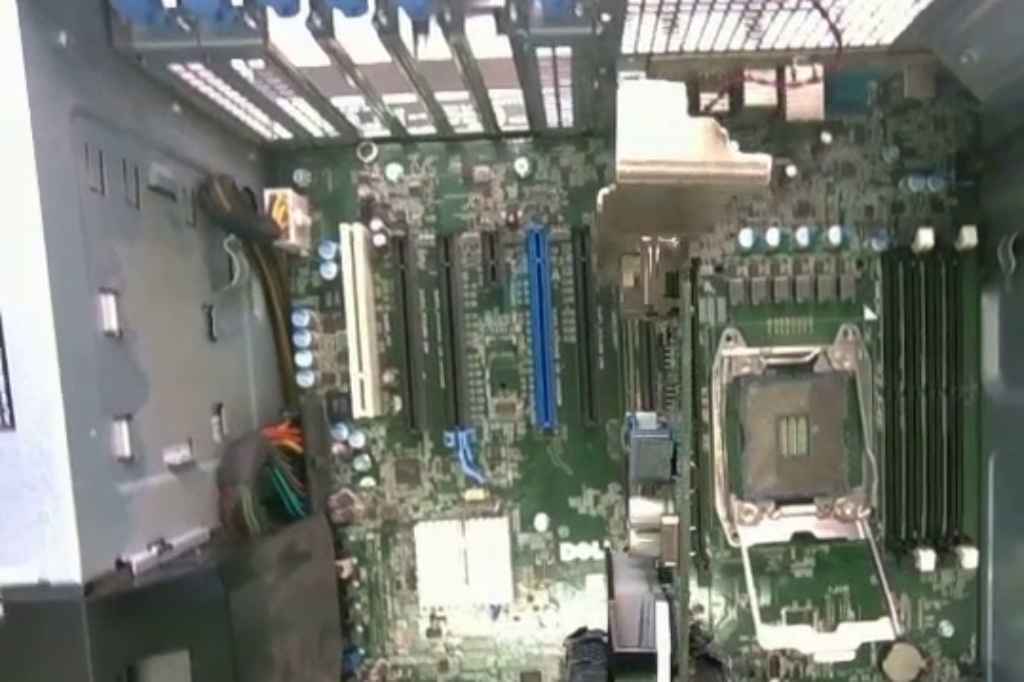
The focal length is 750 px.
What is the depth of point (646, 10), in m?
0.265
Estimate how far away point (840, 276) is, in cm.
34.6
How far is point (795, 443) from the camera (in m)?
0.353
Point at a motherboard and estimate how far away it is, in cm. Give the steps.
Location: (483, 371)
Endpoints: (335, 454), (975, 402)
Apparent span = sqrt((975 - 335)**2 + (454 - 402)**2) = 642 px
Actual span ~ 30.2 cm
Distance = focal length * actual span / apparent span = 750 * 30.2 / 642 = 35.3 cm
